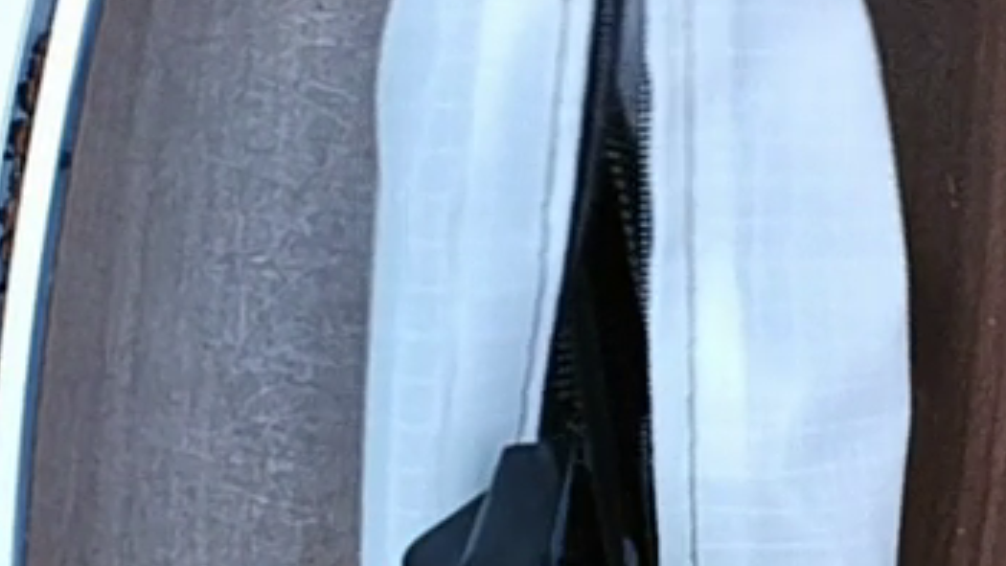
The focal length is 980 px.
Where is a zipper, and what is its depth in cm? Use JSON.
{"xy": [599, 400], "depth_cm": 11.4}
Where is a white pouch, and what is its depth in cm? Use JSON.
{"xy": [777, 280], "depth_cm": 11.4}
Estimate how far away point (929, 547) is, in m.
0.212
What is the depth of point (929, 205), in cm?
20.9
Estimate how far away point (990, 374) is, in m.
0.209
